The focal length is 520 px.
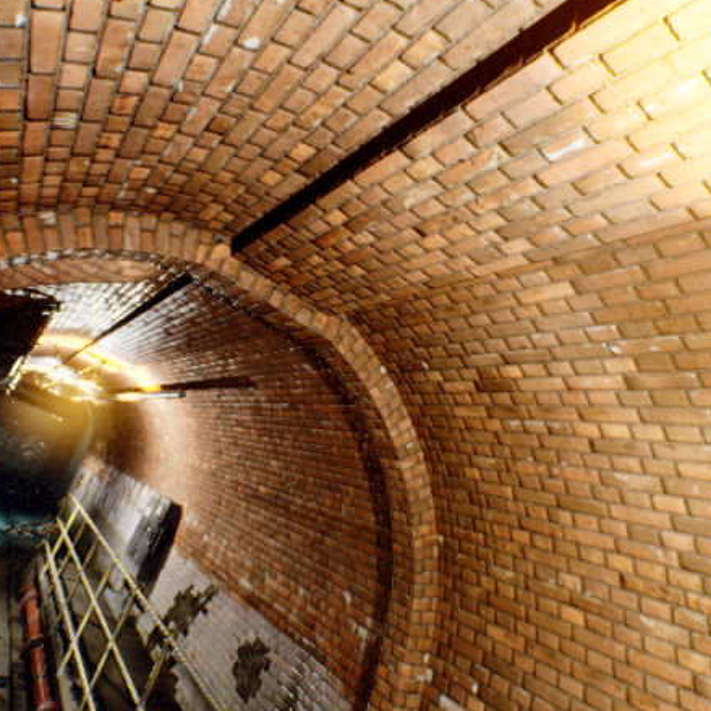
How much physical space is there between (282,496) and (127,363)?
14.4 feet

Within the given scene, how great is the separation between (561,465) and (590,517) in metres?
0.31

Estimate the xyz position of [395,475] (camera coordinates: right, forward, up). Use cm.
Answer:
(29, 407, -90)

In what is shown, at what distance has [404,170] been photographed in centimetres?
199

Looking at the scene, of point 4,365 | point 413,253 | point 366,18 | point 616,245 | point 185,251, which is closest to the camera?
point 366,18

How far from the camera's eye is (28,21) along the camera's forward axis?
1.25m

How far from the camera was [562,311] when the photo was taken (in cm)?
257

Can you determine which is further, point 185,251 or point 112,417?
point 112,417

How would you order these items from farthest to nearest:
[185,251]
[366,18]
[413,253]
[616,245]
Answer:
1. [185,251]
2. [413,253]
3. [616,245]
4. [366,18]

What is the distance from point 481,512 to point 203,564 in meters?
5.24

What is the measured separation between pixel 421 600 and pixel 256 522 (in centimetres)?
326

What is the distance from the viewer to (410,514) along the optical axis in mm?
4016

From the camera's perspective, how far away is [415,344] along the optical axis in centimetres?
351

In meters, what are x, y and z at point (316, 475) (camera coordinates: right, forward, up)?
(-0.43, 5.57, -1.25)

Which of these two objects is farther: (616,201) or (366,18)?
(616,201)

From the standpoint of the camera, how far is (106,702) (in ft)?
18.3

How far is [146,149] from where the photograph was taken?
7.07 ft

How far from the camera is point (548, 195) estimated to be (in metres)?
1.87

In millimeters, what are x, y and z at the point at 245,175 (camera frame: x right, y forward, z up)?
(-543, 2445, 882)

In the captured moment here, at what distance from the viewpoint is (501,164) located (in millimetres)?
1805

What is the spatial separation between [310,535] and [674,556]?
3676mm

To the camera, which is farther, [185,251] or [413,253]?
[185,251]

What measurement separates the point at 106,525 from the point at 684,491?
13050 mm
